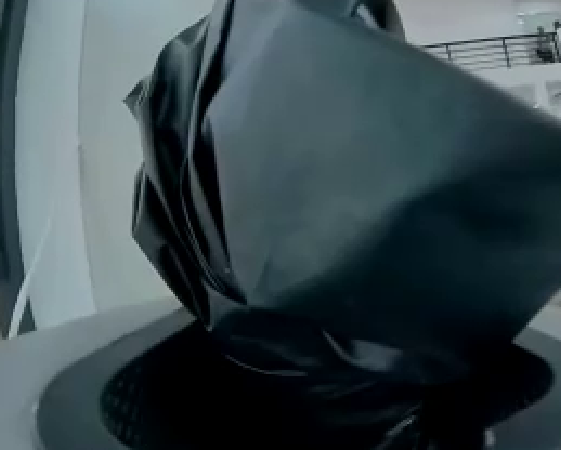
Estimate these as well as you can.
1. Quick one: depth of the surface at (527, 44), in centimetres? Digits only.
506.9
2. Tell me whether the surface at (551, 31) is closer to the camera than the surface at (79, 293).
No.
3. Is the surface at (100, 297) more remote from the camera than the surface at (432, 11)?
No.
4. What depth would a depth sensor at the camera report for the surface at (102, 135), in centimetres? Digits only.
64.8
5. Q: distance between the surface at (551, 31) and the surface at (113, 174), in centimetres? Digits only.
799.0
